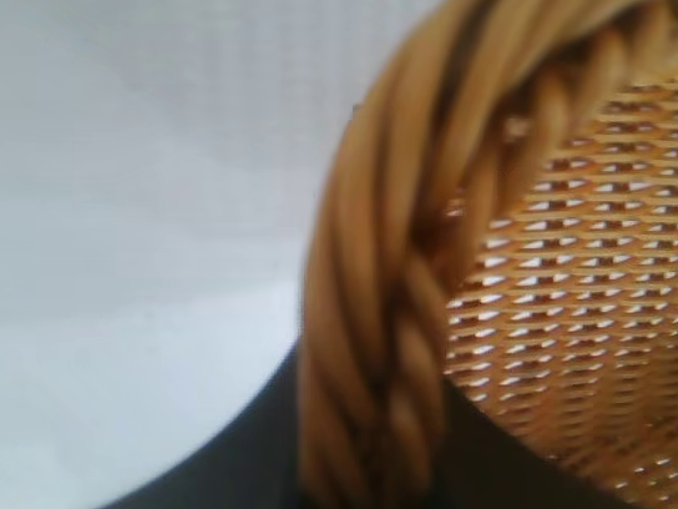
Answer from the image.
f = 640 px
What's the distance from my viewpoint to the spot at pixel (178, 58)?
From the lens, the spot at pixel (178, 58) is about 214 millimetres away.
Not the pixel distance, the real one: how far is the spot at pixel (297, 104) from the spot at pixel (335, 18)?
Measured point to point, the spot at pixel (297, 104) and the spot at pixel (335, 18) are 33 millimetres apart.
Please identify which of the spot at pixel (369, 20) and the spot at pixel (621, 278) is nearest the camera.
In the depth comparison of the spot at pixel (369, 20) and the spot at pixel (621, 278), the closer one is the spot at pixel (621, 278).
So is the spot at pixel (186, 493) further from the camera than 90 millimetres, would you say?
No
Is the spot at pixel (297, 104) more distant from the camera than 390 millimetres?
No
